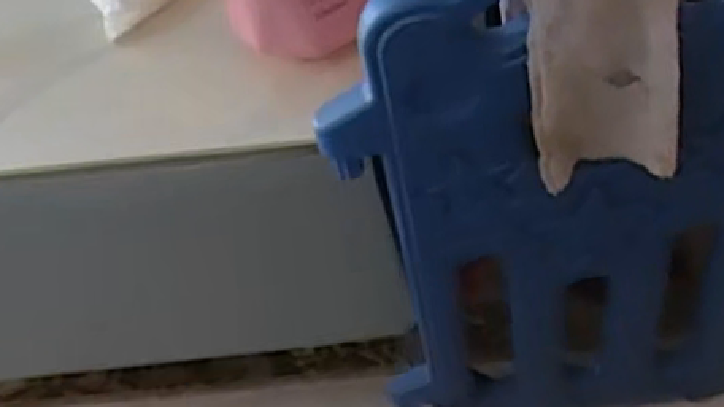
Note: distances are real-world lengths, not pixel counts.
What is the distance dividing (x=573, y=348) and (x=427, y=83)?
38.7 cm

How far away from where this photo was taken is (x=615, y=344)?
85.3 cm

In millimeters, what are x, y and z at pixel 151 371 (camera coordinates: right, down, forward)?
(-204, 166, 1067)

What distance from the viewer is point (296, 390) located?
1049 mm

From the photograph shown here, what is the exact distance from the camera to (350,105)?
60.4 centimetres

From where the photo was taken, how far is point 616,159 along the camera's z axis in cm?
63.3

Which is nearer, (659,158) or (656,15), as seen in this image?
(656,15)

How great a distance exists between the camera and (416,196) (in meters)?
0.659

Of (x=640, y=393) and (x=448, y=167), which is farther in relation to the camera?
(x=640, y=393)

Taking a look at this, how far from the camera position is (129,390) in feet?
3.494

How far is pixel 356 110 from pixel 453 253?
16.6 cm

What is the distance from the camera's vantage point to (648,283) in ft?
2.590

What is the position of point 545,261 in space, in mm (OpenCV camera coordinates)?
(140, 45, 753)

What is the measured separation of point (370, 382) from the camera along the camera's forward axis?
1037 mm

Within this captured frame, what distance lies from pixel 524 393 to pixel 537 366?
0.037m

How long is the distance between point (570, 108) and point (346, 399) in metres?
0.541

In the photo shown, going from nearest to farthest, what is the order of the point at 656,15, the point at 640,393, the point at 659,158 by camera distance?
1. the point at 656,15
2. the point at 659,158
3. the point at 640,393

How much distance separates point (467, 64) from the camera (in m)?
0.568

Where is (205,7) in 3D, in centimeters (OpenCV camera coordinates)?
(-11.1, -14.3, 74.6)

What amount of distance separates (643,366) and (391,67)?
448mm

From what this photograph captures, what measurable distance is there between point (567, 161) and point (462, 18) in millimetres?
133

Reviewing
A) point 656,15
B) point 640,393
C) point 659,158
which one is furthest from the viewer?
point 640,393
